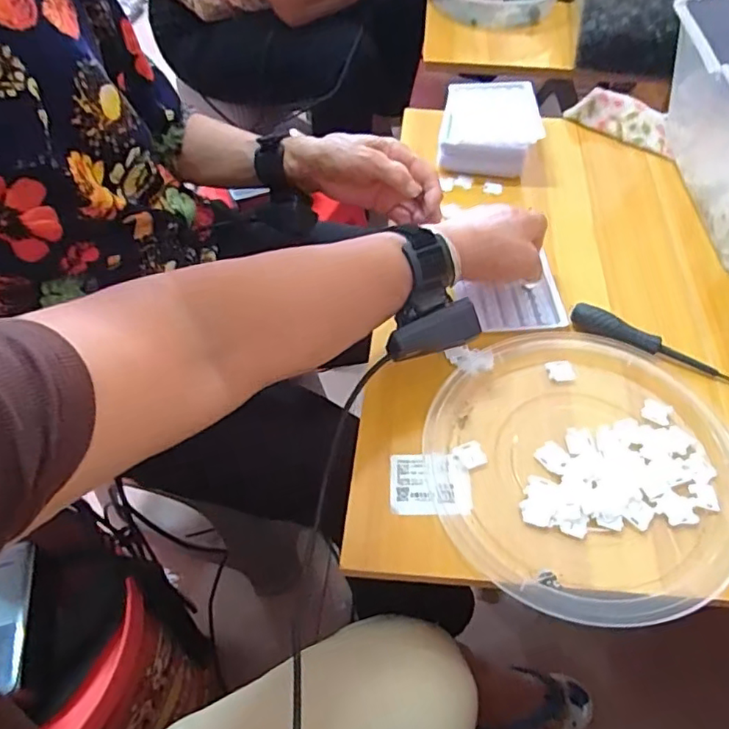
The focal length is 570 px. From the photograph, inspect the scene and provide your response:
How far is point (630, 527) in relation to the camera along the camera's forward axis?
385 millimetres

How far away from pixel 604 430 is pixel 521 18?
77.5 cm

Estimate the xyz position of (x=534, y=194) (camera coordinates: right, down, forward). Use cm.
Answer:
(19.1, -18.7, 63.6)

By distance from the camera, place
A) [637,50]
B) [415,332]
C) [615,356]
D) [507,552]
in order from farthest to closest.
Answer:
[637,50] → [615,356] → [415,332] → [507,552]

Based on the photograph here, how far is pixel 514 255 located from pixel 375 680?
0.334 metres

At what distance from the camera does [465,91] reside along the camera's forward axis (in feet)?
2.331

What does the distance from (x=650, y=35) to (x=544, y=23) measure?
8.02 inches

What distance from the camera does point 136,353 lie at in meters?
0.284

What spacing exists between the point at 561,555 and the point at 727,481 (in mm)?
142

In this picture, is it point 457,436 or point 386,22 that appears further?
point 386,22

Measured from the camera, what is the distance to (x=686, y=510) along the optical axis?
1.267ft

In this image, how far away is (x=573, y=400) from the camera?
0.453 m

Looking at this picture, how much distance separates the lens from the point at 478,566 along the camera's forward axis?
1.235 ft

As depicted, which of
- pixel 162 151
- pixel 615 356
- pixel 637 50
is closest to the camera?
pixel 615 356

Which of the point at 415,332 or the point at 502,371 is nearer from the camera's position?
the point at 415,332

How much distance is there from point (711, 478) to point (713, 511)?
0.026 metres

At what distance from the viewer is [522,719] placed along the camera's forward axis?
2.296 ft

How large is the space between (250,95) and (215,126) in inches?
26.06

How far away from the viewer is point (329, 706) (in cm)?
37.9

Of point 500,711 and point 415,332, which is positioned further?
point 500,711

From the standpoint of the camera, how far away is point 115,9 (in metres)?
0.550

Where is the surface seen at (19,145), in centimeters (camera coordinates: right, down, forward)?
(-23.2, -14.7, 42.2)

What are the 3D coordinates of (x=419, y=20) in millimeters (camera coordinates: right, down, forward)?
(101, -601, 1043)
